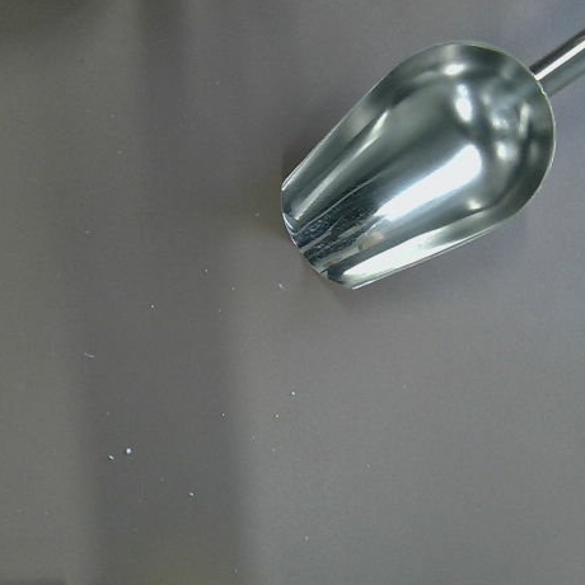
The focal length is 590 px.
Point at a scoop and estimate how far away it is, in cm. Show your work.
Location: (441, 153)
Endpoints: (443, 44), (551, 159)
Size in the image = √((551 − 443)² + (159 − 44)²) = 158 px
Physical size ≈ 8.0 cm
Depth = focal length × physical size / size in the image = 590 × 8.0 / 158 = 29.9 cm
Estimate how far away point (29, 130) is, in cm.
33.5
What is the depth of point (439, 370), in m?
0.340
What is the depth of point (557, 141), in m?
0.333
